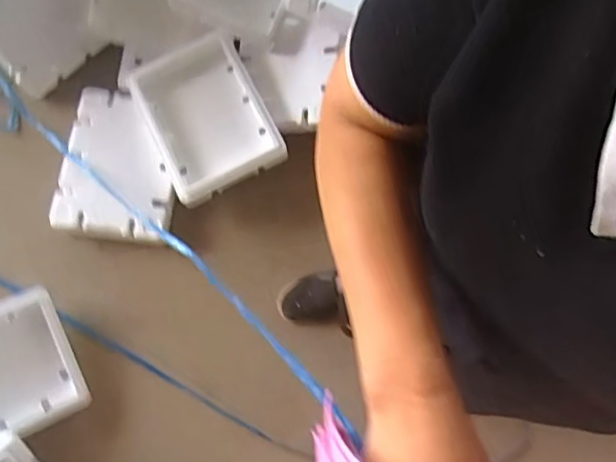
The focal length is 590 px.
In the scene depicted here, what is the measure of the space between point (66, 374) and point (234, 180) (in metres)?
0.55

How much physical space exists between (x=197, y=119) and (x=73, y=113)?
0.35 m

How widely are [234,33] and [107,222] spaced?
0.54 meters

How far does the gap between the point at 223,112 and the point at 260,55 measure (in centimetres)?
17.1

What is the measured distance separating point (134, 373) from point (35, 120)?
66.6cm

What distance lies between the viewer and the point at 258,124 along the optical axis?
1.34m

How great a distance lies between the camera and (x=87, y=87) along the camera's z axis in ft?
4.71

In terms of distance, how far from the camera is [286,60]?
1396 millimetres

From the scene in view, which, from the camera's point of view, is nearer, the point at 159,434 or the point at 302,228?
the point at 159,434

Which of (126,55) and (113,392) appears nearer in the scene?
(113,392)

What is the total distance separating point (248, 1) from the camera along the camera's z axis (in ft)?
4.50

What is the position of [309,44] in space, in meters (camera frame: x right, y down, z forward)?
(0.002, -0.420, 1.310)

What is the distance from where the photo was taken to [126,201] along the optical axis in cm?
133.2

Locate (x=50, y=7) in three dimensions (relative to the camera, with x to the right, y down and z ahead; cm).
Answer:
(-62.7, -54.4, 138.6)

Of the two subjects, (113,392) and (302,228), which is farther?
(302,228)

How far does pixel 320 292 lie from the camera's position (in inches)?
51.75

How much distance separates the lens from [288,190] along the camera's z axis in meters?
1.40

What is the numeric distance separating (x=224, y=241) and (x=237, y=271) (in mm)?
79

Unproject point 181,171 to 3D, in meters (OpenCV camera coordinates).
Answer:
(-0.289, -0.135, 1.322)

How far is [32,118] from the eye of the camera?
4.629 feet

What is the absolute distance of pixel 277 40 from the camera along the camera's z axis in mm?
1363
